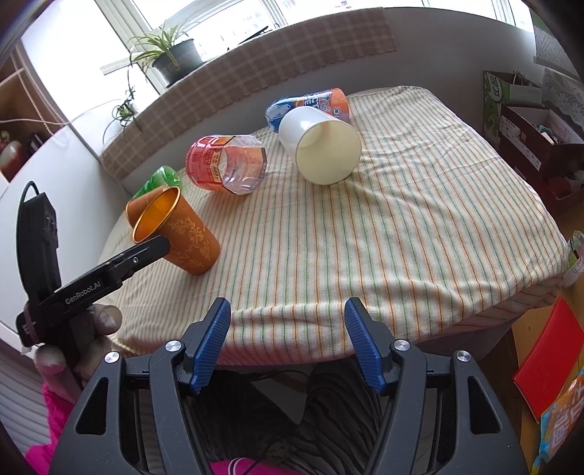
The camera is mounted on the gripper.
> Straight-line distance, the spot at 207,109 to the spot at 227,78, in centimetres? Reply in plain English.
In the real scene, the spot at 207,109 and the spot at 227,78 are separated by 9.8 cm, point to point.
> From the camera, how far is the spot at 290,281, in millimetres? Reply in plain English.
The estimated depth of the spot at 290,281 from the camera is 189 mm.
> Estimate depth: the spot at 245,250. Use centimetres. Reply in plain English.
The distance from the camera to the spot at 245,250 is 23.3 cm.
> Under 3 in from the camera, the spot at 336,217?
No.
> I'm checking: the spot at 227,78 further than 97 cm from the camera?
No.
